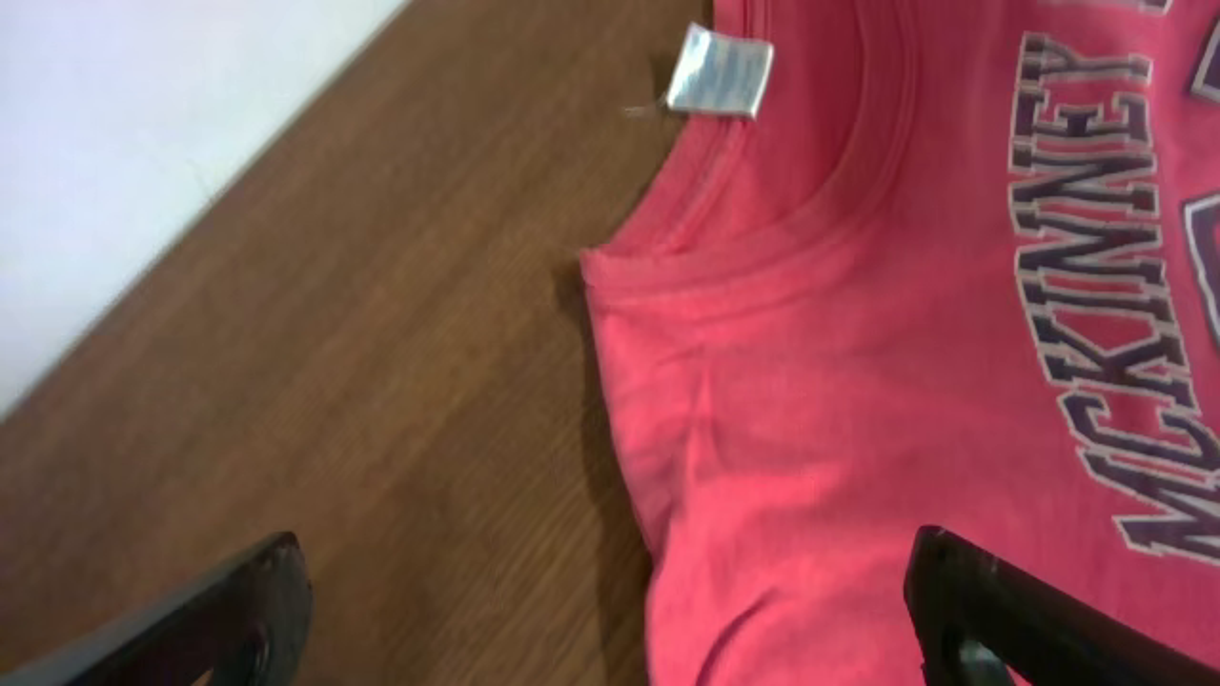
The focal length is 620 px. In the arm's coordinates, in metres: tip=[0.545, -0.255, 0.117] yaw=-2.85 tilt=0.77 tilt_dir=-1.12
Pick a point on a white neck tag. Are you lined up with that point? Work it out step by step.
White neck tag: pixel (717, 86)
Where the gripper would land if it went straight down: (660, 551)
Offset right in the picture ≈ 0.026 m
Offset up in the picture ≈ 0.179 m
Picture right, in the arm's axes = (cos(yaw), sin(yaw)) = (cos(-2.85), sin(-2.85)) = (-0.958, -0.287)
Picture up, in the arm's axes = (-sin(yaw), cos(yaw)) = (0.287, -0.958)
Move = offset right · picture right + offset up · picture up = 0.026 · (-0.958, -0.287) + 0.179 · (0.287, -0.958) = (0.026, -0.179) m
Target = tip + move = (0.545, -0.255) + (0.026, -0.179) = (0.571, -0.434) m
Length of the move = √(0.026² + (-0.179)²) = 0.181 m
Lined up (within 0.02 m)? 0.181 ≥ 0.02, so no
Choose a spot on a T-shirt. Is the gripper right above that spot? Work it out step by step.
T-shirt: pixel (904, 275)
Where the gripper would land if it went straight down: (660, 551)
Offset right in the picture ≈ 0.088 m
Offset up in the picture ≈ 0.095 m
Picture right, in the arm's axes = (cos(yaw), sin(yaw)) = (cos(-2.85), sin(-2.85)) = (-0.958, -0.287)
Picture up, in the arm's axes = (-sin(yaw), cos(yaw)) = (0.287, -0.958)
Move = offset right · picture right + offset up · picture up = 0.088 · (-0.958, -0.287) + 0.095 · (0.287, -0.958) = (-0.057, -0.116) m
Target = tip + move = (0.545, -0.255) + (-0.057, -0.116) = (0.488, -0.371) m
Length of the move = √((-0.057)² + (-0.116)²) = 0.129 m
Lined up (within 0.02 m)? 0.129 ≥ 0.02, so no
